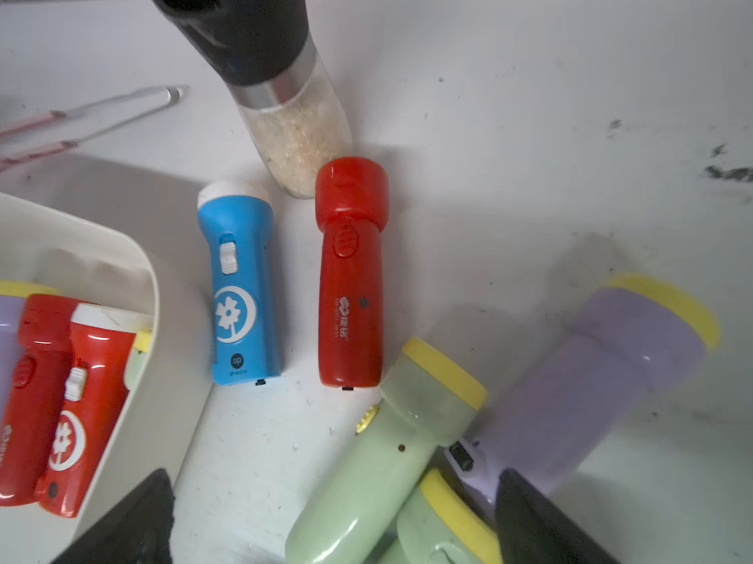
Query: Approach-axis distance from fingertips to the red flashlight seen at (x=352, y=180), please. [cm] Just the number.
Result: 13.4
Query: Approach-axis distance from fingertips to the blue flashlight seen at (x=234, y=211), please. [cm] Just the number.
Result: 14.1
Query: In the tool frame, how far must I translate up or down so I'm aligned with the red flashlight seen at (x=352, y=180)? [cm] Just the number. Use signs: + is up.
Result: 5.7
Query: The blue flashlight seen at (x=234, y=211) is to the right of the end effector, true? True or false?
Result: false
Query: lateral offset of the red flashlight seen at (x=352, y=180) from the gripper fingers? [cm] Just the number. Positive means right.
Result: 0.8
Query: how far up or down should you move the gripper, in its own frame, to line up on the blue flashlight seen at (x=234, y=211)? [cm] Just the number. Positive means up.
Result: 3.8
